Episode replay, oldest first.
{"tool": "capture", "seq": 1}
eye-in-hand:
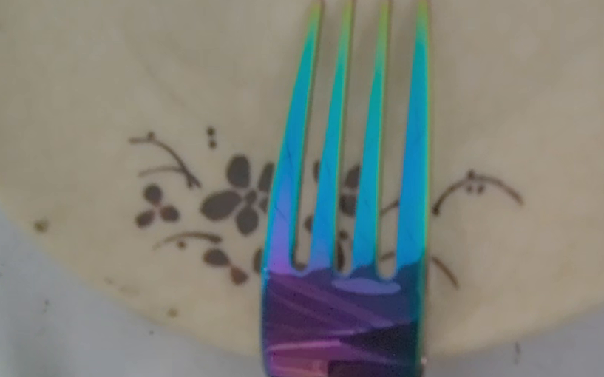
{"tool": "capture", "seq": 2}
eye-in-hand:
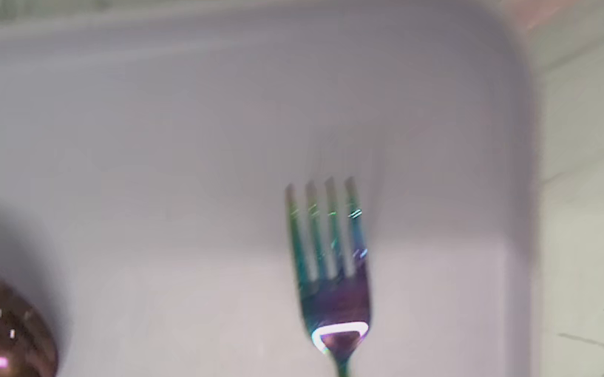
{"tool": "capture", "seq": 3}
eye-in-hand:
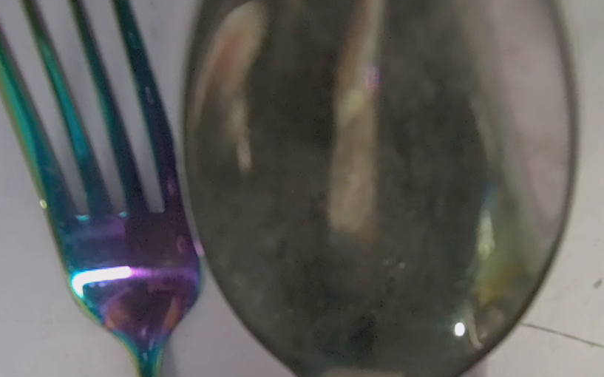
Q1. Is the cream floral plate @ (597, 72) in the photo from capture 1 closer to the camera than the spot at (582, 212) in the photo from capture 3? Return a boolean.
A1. True

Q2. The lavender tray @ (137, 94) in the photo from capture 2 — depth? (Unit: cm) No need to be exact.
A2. 16 centimetres.

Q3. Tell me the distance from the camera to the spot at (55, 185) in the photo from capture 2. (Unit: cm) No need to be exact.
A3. 17 centimetres.

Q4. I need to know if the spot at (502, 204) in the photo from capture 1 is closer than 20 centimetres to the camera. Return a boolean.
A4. True

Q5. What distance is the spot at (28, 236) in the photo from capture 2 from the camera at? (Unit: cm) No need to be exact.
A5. 17 centimetres.

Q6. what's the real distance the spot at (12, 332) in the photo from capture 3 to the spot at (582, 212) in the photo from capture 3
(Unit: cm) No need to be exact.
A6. 11 centimetres.

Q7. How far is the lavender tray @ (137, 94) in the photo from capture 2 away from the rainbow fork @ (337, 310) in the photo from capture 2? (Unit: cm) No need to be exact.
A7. 9 centimetres.

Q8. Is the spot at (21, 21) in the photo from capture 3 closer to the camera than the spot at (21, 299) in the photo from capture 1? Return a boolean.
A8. True

